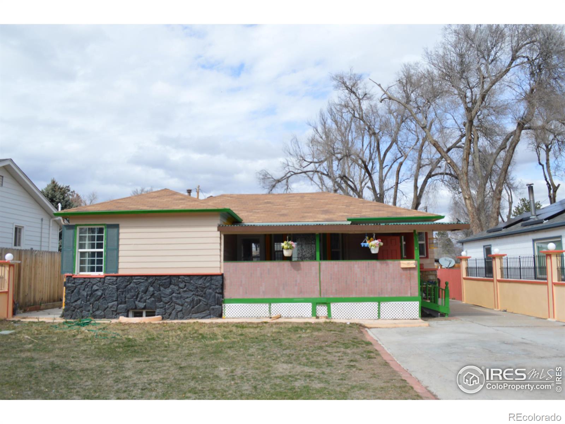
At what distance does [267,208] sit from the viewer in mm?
15930

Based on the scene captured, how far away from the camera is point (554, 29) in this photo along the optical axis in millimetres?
22672

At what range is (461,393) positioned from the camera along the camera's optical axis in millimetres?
5645

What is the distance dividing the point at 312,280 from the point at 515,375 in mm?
6762

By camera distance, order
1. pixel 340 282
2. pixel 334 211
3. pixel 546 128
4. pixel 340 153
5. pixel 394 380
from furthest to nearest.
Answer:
pixel 340 153
pixel 546 128
pixel 334 211
pixel 340 282
pixel 394 380

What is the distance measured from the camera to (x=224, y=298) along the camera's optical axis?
1267 centimetres

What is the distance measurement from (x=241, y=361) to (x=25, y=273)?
10175 millimetres

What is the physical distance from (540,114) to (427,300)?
14383mm

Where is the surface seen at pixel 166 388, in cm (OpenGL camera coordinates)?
(-143, -217, -581)

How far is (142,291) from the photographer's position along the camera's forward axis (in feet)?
41.5

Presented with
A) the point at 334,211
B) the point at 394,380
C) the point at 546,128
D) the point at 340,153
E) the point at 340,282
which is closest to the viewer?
the point at 394,380

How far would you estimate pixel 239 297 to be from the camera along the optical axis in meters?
12.7

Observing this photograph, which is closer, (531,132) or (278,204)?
(278,204)

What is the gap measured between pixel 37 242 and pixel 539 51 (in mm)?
24943

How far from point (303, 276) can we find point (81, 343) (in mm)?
5837

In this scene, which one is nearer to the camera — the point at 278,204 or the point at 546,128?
the point at 278,204

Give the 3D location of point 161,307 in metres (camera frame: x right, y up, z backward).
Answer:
(-3.22, -2.56, -12.62)

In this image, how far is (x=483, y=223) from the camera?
84.0ft

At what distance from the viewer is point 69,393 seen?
561 centimetres

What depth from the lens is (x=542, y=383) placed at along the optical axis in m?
5.99

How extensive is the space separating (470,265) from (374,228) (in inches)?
348

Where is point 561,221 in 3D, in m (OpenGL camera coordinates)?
(7.98, -0.26, -13.50)

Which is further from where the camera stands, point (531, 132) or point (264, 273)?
point (531, 132)
